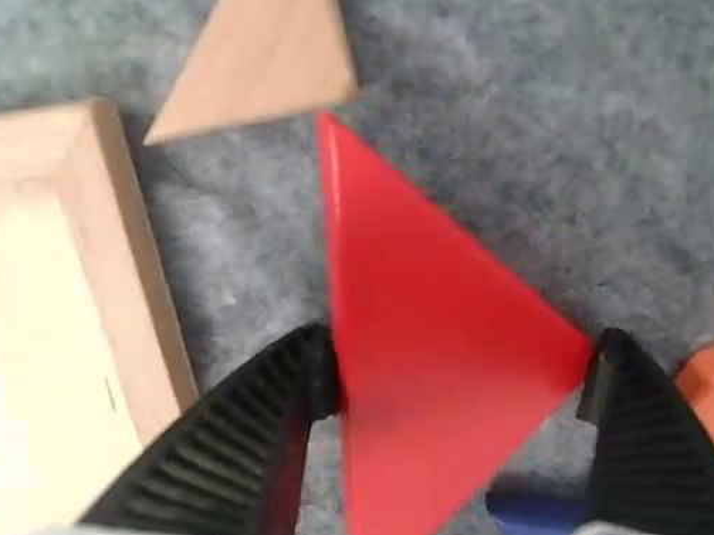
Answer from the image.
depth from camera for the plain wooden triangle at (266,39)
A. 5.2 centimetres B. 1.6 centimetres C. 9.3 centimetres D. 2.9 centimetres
C. 9.3 centimetres
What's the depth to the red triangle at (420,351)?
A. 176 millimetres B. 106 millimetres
B. 106 millimetres
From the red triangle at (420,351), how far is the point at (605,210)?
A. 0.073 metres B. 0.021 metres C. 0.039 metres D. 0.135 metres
C. 0.039 metres
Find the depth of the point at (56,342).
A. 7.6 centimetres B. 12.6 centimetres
B. 12.6 centimetres
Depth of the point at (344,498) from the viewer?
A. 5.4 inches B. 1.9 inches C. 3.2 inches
A. 5.4 inches
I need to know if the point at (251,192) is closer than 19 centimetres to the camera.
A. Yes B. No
A. Yes
